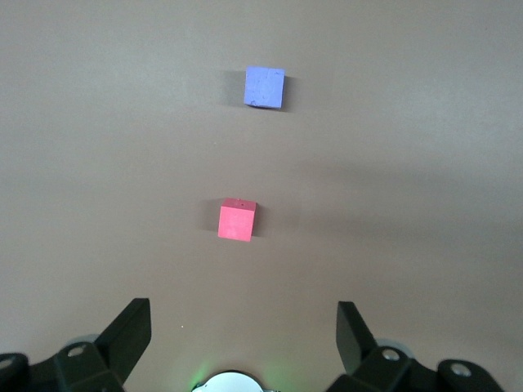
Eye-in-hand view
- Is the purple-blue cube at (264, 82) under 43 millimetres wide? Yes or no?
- no
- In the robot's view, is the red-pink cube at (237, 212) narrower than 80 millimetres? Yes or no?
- yes
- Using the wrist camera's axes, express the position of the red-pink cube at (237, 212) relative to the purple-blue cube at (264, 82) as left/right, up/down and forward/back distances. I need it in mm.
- left: 48 millimetres / down: 213 millimetres / forward: 55 millimetres
